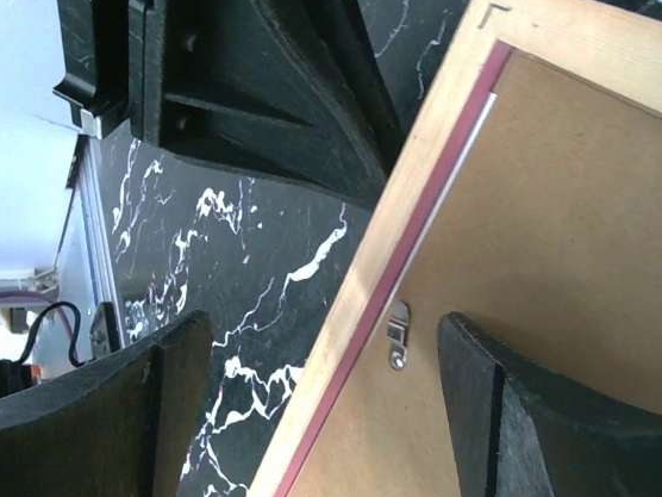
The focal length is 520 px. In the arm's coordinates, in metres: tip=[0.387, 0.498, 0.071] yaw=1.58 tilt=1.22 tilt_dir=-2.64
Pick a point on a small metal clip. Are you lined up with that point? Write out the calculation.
Small metal clip: pixel (398, 324)
Going straight down, the gripper lands at: (401, 318)
Gap right in the picture ≈ -0.003 m
Gap up in the picture ≈ -0.002 m
Picture right, in the arm's axes = (cos(yaw), sin(yaw)) = (cos(1.58), sin(1.58)) = (-0.009, 1.000)
Picture up, in the arm's axes = (-sin(yaw), cos(yaw)) = (-1.000, -0.009)
Move = gap right * picture right + gap up * picture up = -0.003 * (-0.009, 1.000) + (-0.002) * (-1.000, -0.009) = (0.002, -0.003) m
Target = tip + move = (0.387, 0.498) + (0.002, -0.003) = (0.389, 0.495) m
Distance to move = sqrt(0.002^2 + (-0.003)^2) = 0.004 m
Lined up (within 0.02 m)? 0.004 < 0.02, so yes
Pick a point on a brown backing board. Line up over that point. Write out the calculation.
Brown backing board: pixel (632, 253)
Going straight down, the gripper lands at: (401, 318)
Gap right in the picture ≈ 0.073 m
Gap up in the picture ≈ 0.015 m
Picture right, in the arm's axes = (cos(yaw), sin(yaw)) = (cos(1.58), sin(1.58)) = (-0.009, 1.000)
Picture up, in the arm's axes = (-sin(yaw), cos(yaw)) = (-1.000, -0.009)
Move = gap right * picture right + gap up * picture up = 0.073 * (-0.009, 1.000) + 0.015 * (-1.000, -0.009) = (-0.016, 0.073) m
Target = tip + move = (0.387, 0.498) + (-0.016, 0.073) = (0.371, 0.571) m
Distance to move = sqrt((-0.016)^2 + 0.073^2) = 0.075 m
Lined up to begin with (within 0.02 m)? 0.075 >= 0.02, so no
